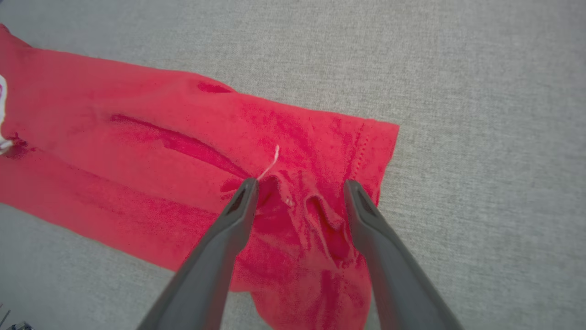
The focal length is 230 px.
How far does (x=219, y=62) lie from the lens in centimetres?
17.1

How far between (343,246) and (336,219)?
14mm

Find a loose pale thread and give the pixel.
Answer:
[275, 158]

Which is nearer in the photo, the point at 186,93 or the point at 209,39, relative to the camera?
the point at 186,93

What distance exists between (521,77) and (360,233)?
5.44 inches

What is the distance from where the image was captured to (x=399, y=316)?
0.06 m

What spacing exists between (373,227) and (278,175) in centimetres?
5.6

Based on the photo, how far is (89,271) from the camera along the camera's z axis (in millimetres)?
155

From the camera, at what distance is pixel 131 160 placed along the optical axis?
15.1 cm

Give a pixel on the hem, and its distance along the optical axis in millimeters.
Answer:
(366, 151), 117 millimeters

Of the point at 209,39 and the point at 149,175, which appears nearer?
the point at 149,175

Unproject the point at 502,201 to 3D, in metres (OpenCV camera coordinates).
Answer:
(0.105, 0.018, 0.109)

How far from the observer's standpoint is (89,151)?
0.16 meters

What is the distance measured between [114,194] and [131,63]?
11.7 cm

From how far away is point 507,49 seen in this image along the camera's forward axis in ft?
0.43

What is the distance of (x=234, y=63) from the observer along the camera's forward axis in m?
0.17

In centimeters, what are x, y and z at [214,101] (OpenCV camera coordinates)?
(-4.9, -4.0, 14.3)

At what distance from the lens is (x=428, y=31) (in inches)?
5.67

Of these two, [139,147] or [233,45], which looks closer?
[139,147]
